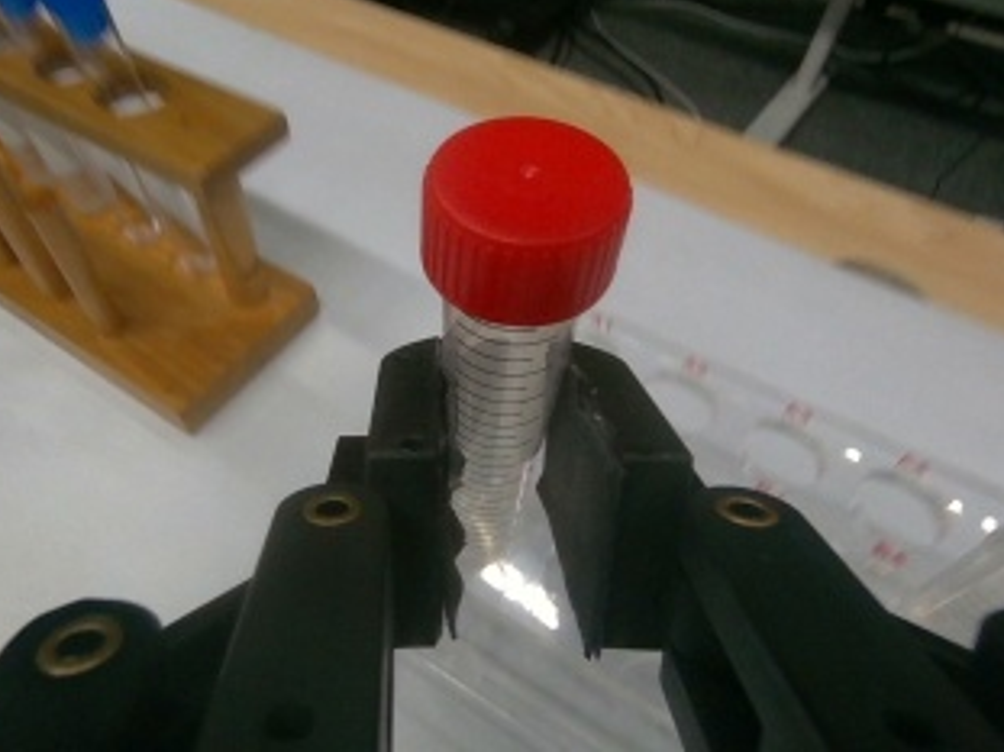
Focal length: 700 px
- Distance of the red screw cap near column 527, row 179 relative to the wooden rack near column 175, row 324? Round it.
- About 21cm
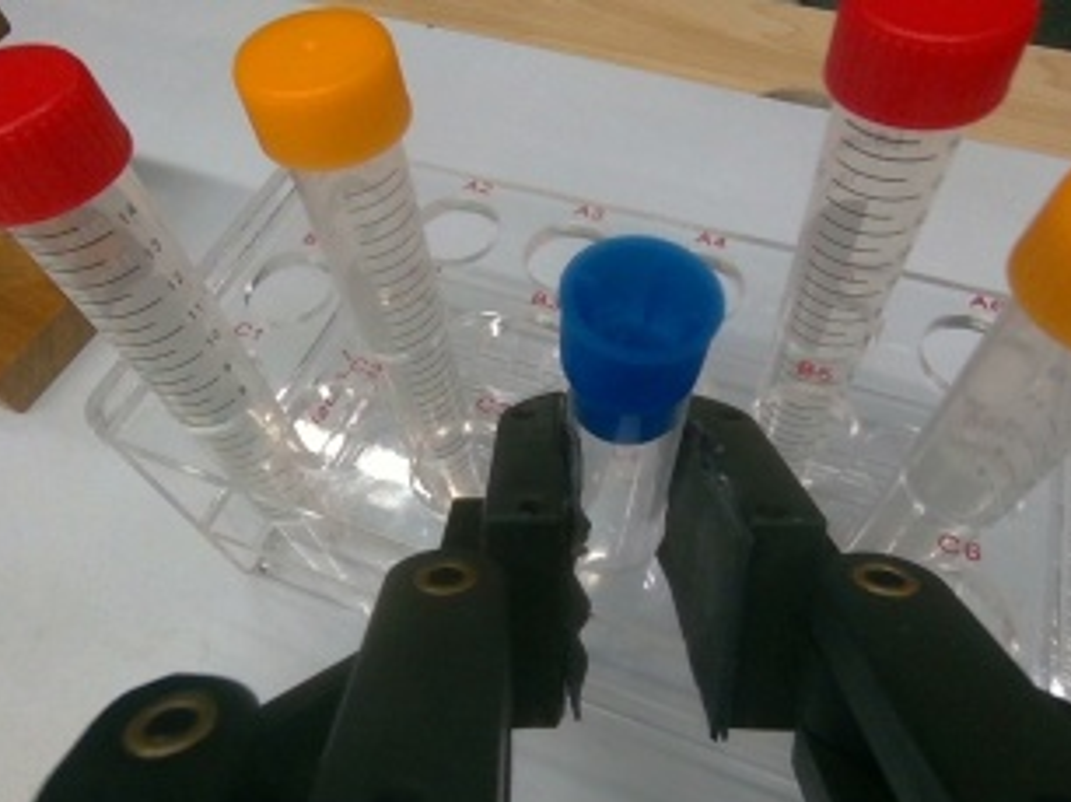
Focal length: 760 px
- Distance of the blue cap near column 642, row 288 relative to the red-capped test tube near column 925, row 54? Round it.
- About 5cm
